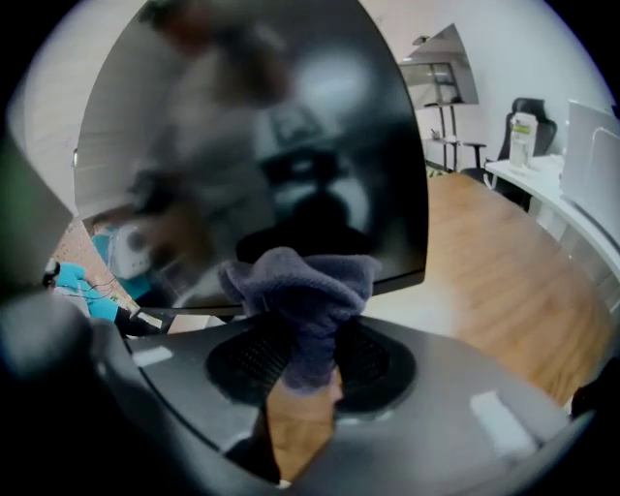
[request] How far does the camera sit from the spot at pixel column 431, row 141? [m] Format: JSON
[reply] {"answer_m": 1.62}
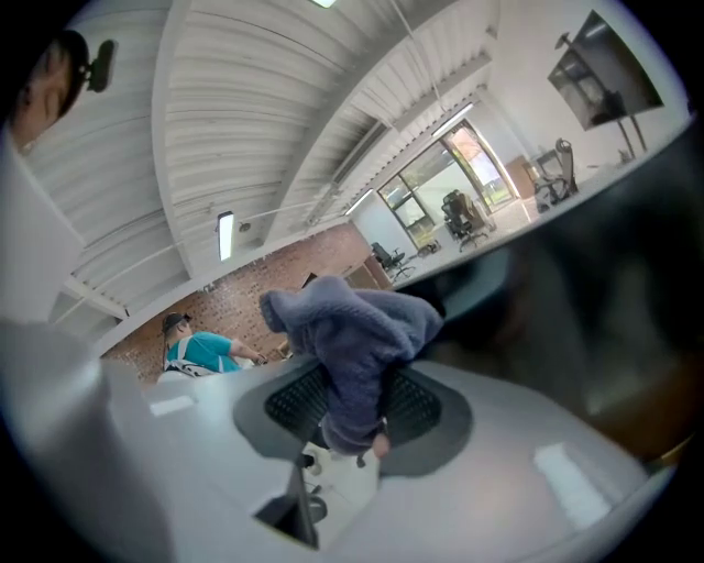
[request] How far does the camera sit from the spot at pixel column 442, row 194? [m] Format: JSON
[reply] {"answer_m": 4.12}
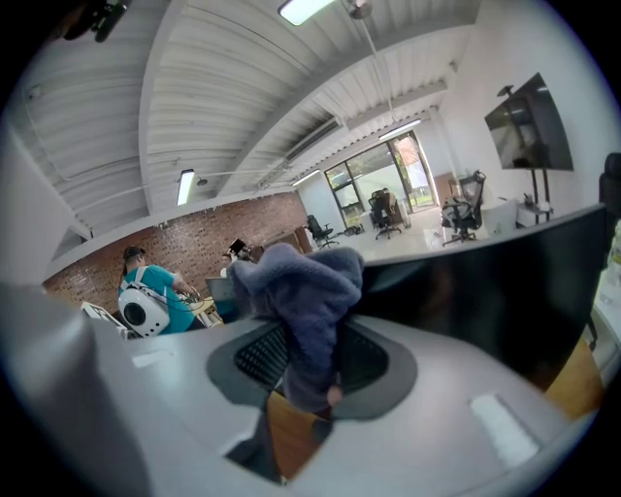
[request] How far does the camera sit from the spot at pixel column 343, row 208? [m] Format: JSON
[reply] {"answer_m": 5.42}
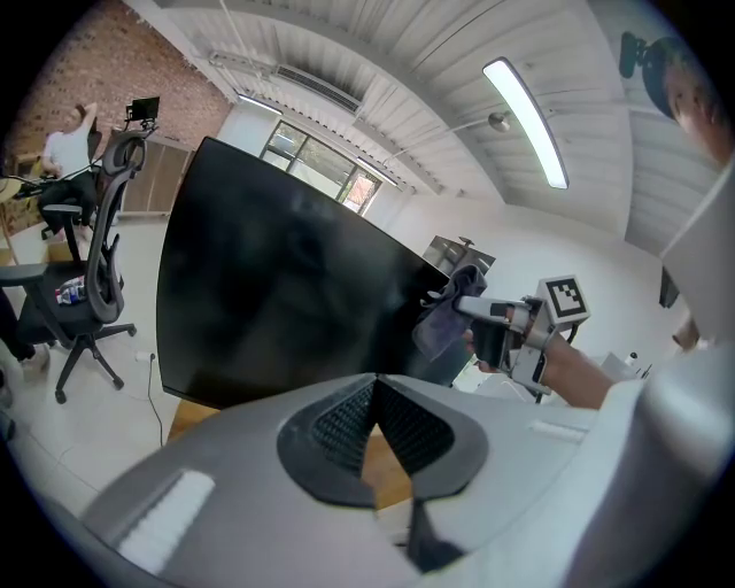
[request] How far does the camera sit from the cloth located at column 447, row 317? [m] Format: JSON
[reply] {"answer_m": 0.27}
